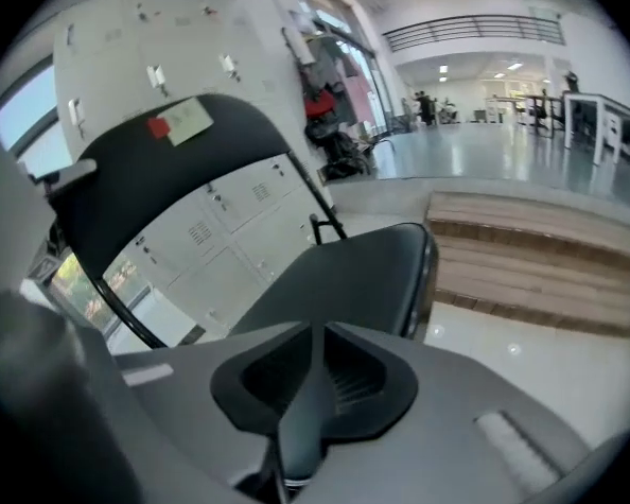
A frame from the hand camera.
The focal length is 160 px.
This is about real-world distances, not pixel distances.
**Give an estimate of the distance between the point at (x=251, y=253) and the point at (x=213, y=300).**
24 centimeters

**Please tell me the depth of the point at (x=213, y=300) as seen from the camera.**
55 centimeters

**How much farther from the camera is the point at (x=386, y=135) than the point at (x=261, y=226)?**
282 centimeters

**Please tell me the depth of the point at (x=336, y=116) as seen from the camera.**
102 centimeters

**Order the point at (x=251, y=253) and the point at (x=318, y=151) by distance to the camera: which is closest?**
the point at (x=251, y=253)

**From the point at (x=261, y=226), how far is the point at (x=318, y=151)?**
112 centimeters

